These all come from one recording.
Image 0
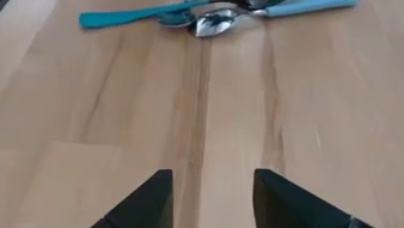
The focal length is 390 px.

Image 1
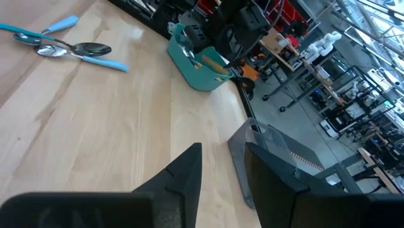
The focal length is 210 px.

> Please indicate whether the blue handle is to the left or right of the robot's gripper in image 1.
left
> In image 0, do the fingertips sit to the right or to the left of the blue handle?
left
